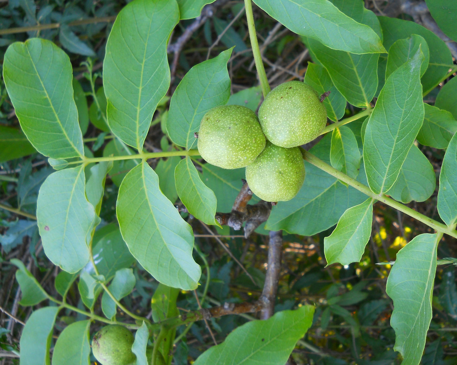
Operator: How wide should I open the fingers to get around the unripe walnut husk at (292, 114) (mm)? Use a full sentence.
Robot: The width across the unripe walnut husk at (292, 114) works out to 41 mm.
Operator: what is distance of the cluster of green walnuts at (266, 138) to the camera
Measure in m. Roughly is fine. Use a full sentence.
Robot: The cluster of green walnuts at (266, 138) lies at roughly 0.32 m from the camera.
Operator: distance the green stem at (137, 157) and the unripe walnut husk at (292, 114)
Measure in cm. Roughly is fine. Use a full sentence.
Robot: The distance separating the green stem at (137, 157) and the unripe walnut husk at (292, 114) is roughly 11 cm.
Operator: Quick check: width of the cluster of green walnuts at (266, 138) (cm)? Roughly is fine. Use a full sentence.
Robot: The width of the cluster of green walnuts at (266, 138) is 8 cm.
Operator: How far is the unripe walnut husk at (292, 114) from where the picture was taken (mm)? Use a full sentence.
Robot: The unripe walnut husk at (292, 114) is at a depth of 290 mm.
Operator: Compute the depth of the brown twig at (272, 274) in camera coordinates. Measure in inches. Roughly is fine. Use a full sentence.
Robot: The range from the camera to the brown twig at (272, 274) is 17 in.
